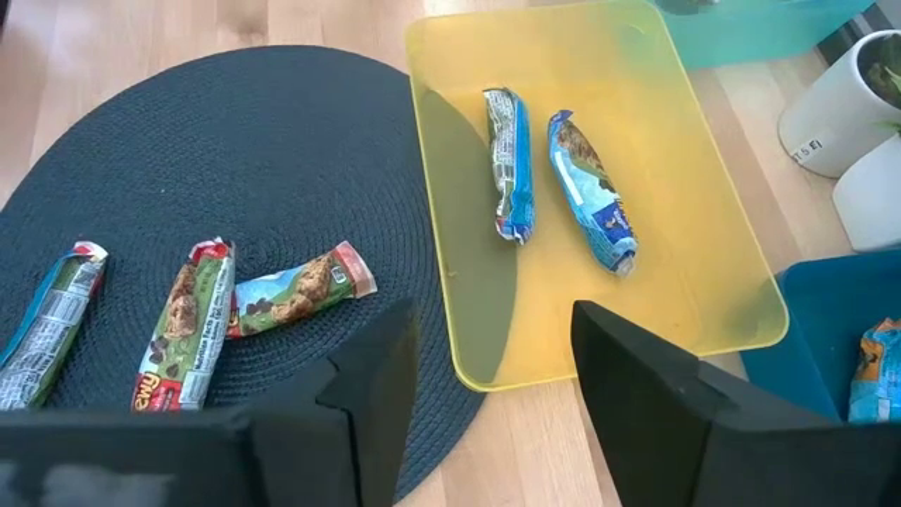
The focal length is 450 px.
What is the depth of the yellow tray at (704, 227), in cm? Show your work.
True span ≈ 19.6 cm
Edge pixels: (430, 210), (723, 161)
Span in the image = √((723 − 430)² + (210 − 161)²) = 297 px
Depth = focal length × true span / span in the image = 450 × 19.6 / 297 = 29.7 cm
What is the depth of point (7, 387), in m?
0.268
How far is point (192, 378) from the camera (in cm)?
26.6
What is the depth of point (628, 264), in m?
0.299
